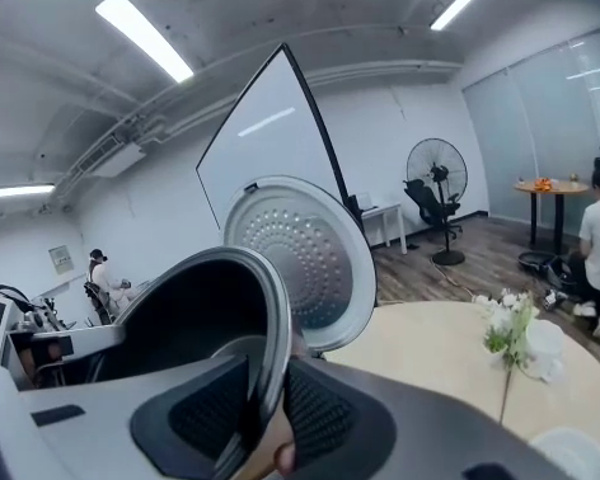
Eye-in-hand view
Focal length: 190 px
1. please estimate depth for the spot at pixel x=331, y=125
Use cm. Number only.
280.8
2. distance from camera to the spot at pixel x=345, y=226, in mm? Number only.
195
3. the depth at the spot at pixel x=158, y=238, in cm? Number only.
285.9
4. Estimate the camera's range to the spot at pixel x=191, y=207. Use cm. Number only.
282.7
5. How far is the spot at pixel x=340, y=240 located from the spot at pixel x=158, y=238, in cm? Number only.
367.4
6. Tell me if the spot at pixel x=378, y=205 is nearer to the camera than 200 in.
Yep
